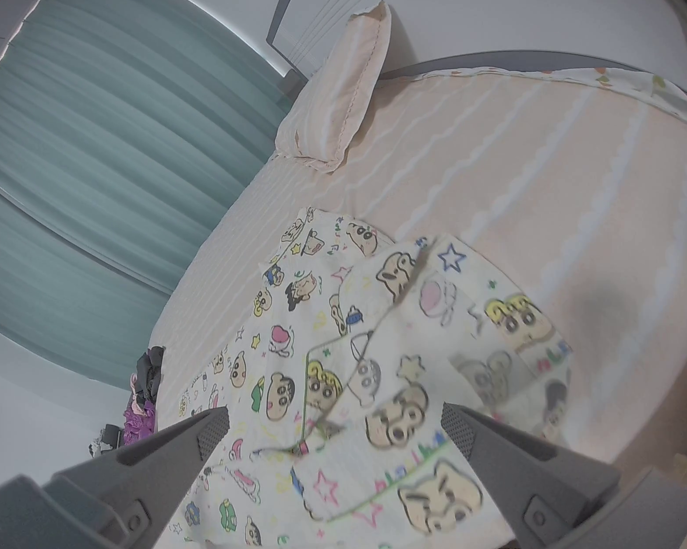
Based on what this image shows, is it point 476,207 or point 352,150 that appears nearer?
point 476,207

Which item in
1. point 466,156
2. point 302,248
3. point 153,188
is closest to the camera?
point 466,156

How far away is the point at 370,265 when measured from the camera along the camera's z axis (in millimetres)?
230

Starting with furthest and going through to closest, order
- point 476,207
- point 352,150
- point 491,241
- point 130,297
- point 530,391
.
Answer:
point 130,297 → point 352,150 → point 476,207 → point 491,241 → point 530,391

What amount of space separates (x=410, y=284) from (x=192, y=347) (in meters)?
0.604

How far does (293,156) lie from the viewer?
72.4cm

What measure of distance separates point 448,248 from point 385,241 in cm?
7.5

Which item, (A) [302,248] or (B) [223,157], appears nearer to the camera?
(A) [302,248]

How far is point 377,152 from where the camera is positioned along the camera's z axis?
1.267 ft

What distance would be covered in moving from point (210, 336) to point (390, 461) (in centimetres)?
49.0

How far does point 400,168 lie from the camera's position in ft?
1.043

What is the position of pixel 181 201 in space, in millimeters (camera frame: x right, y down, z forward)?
(-1078, -521, 1289)

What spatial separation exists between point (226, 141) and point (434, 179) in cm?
151.4

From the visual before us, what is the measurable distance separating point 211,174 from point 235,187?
18.8 cm

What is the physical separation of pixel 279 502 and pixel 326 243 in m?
0.311

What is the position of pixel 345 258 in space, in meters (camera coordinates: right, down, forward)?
(0.002, -0.019, 0.273)

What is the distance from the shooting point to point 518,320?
0.135 metres

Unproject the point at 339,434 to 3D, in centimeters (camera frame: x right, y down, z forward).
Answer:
(-0.2, 12.0, 14.6)

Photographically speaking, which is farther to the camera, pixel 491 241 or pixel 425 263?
pixel 425 263

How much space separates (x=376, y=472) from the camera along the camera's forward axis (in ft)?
0.385

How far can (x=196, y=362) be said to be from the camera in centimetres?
45.7

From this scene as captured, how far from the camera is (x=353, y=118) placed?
17.98 inches

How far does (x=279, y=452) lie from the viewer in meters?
0.180
